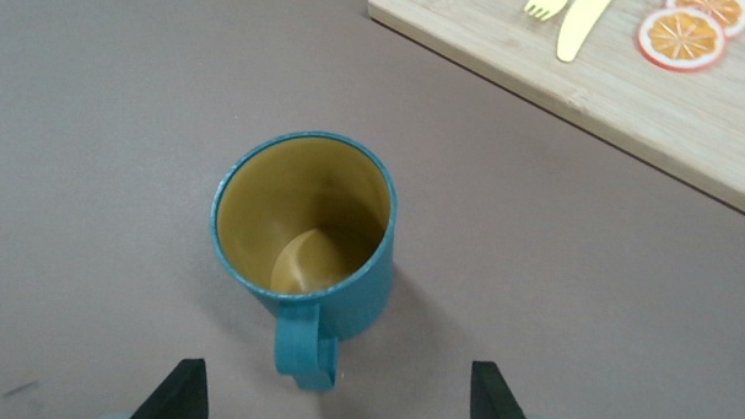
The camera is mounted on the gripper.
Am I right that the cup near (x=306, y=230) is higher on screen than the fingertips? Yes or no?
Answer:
Yes.
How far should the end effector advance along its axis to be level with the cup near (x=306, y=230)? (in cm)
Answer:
14.4 cm from the fingertips.
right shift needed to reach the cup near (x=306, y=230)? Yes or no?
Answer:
No.
